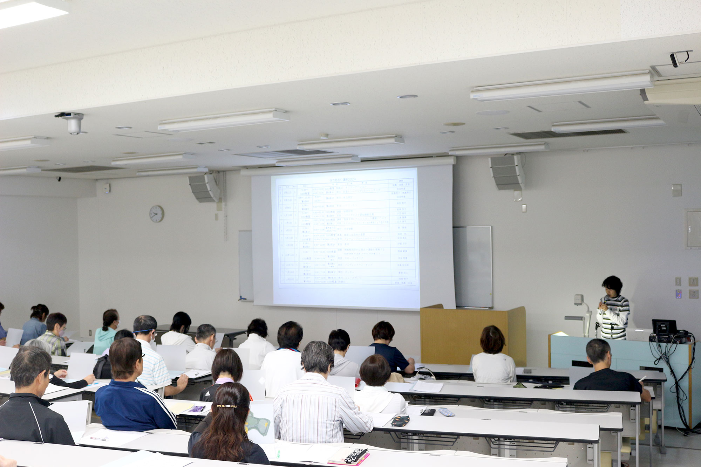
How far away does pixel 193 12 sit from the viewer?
11.6 feet

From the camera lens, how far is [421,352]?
761 cm

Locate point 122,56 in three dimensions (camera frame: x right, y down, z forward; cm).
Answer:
(-167, -130, 440)

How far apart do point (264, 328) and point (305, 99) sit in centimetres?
289

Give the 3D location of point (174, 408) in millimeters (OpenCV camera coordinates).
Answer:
(-1247, 1236, 4242)

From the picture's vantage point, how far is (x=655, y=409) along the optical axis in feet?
17.9

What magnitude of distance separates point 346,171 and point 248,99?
433 cm

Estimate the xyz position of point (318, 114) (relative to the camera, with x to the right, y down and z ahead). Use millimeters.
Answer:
(-274, -1011, 5078)

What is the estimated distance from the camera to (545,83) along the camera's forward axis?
392 cm

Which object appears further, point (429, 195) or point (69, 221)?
point (69, 221)

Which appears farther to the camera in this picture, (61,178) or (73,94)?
(61,178)

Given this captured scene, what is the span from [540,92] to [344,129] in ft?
8.01

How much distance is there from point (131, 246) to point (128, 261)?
28cm

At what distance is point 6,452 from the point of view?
288cm

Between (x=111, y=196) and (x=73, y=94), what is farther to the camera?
(x=111, y=196)

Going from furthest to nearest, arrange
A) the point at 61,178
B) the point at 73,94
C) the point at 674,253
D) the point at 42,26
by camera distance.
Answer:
1. the point at 61,178
2. the point at 674,253
3. the point at 73,94
4. the point at 42,26

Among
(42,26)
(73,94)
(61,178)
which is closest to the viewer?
(42,26)

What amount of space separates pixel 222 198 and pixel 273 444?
23.4 feet

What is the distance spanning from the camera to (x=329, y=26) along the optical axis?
3738 millimetres

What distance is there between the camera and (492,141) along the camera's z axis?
693 centimetres

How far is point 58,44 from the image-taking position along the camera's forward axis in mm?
4086

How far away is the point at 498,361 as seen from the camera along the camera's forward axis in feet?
17.1

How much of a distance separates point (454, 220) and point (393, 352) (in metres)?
3.14
